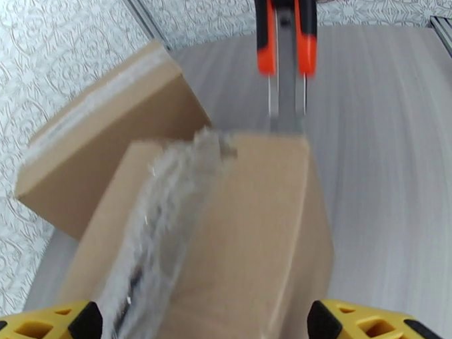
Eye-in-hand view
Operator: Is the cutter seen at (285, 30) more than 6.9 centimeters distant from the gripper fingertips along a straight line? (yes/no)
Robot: Yes.
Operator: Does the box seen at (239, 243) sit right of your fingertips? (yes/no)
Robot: Yes.
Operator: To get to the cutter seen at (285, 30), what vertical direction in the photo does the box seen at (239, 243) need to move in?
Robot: Up.
